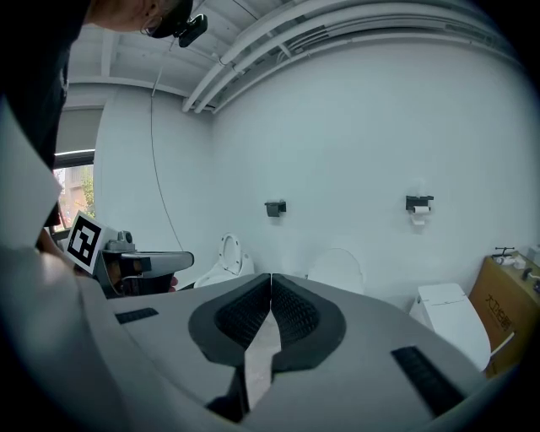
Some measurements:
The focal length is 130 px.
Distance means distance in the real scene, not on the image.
How far are the point at (x=189, y=237) and the point at (x=310, y=228) from each other?
1.5 meters
Distance, the point at (x=281, y=234) to the point at (x=168, y=170)?
1.5 meters
Is the point at (x=184, y=161) less than 0.7 meters away from where the picture was taken? Write 1 for yes and 0 for no.
0
Which one is closer up, the point at (x=281, y=234) or the point at (x=310, y=228)?
the point at (x=310, y=228)
